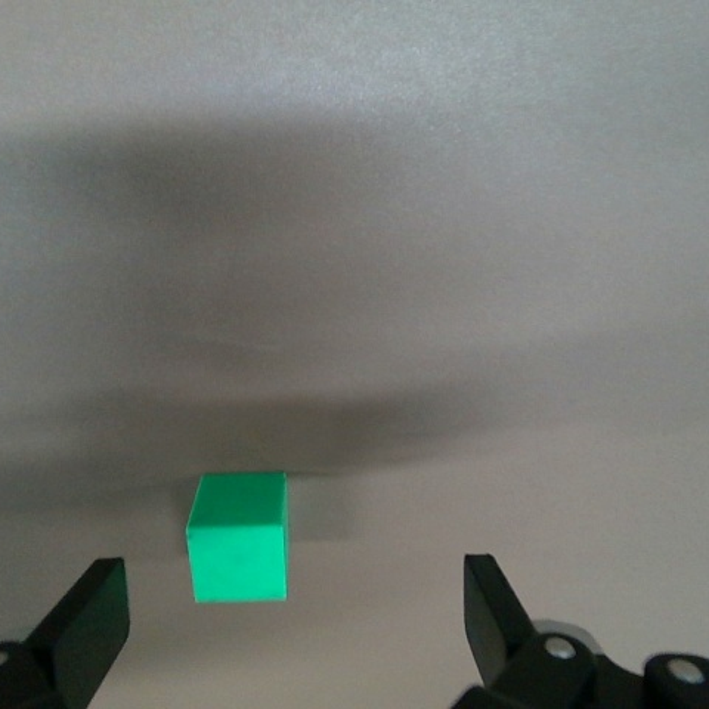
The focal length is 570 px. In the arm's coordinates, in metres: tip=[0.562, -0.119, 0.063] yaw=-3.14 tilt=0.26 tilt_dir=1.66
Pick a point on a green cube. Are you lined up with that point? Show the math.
Green cube: at (237, 528)
Spot straight below the gripper: (301, 441)
Error right in the image ≈ -0.023 m
Error up in the image ≈ -0.016 m
Image right, in the arm's axes = (cos(yaw), sin(yaw)) = (cos(-3.14), sin(-3.14)) = (-1.000, -0.002)
Image up, in the arm's axes = (-sin(yaw), cos(yaw)) = (0.002, -1.000)
Move = error right × image right + error up × image up = -0.023 × (-1.000, -0.002) + (-0.016) × (0.002, -1.000) = (0.023, 0.016) m
Target = tip + move = (0.562, -0.119) + (0.023, 0.016) = (0.585, -0.103) m
Distance to move = √(0.023² + 0.016²) = 0.028 m
Lined up (within 0.02 m)? 0.028 ≥ 0.02, so no
